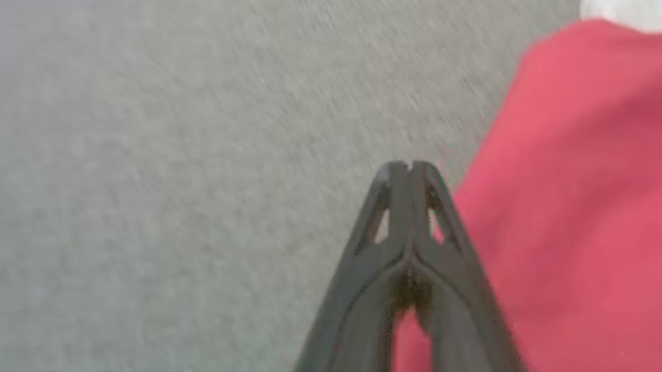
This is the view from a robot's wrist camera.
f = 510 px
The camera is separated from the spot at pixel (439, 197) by 9 centimetres.
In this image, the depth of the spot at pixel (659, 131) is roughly 13 centimetres.
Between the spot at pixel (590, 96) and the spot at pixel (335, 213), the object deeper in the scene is the spot at pixel (335, 213).
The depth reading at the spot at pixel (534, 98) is 14 centimetres.
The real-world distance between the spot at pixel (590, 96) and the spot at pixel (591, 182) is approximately 3 centimetres.
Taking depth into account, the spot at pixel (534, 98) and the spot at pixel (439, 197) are 7 centimetres apart.
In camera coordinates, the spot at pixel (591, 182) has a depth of 13 centimetres.
